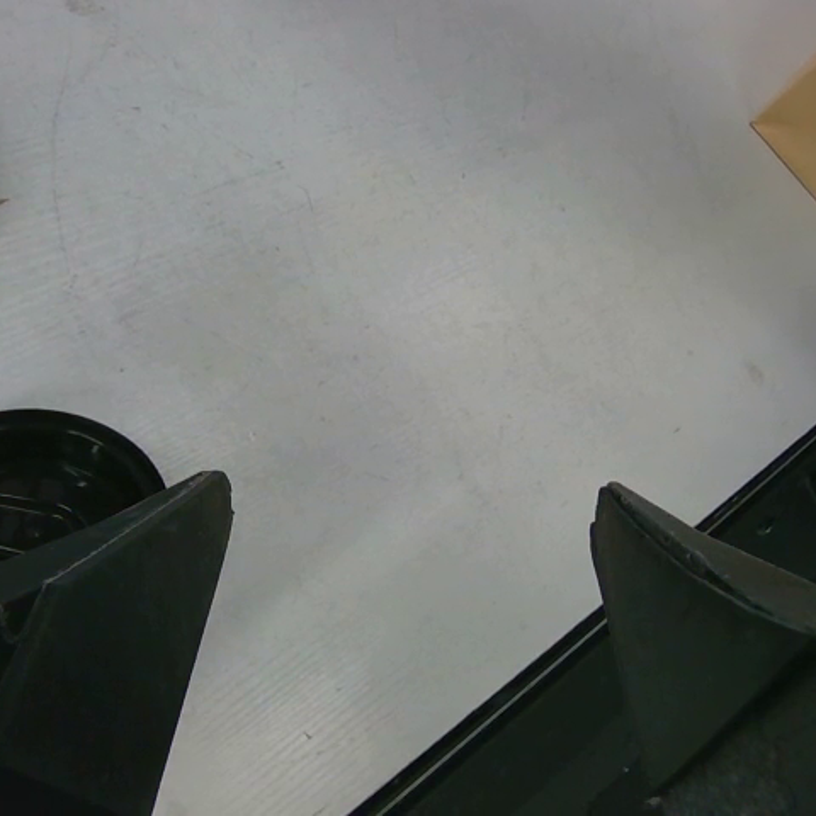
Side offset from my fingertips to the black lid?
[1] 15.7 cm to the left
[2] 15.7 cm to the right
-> [1] 15.7 cm to the left
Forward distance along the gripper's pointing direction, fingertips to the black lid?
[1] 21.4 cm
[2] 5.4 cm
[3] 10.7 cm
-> [2] 5.4 cm
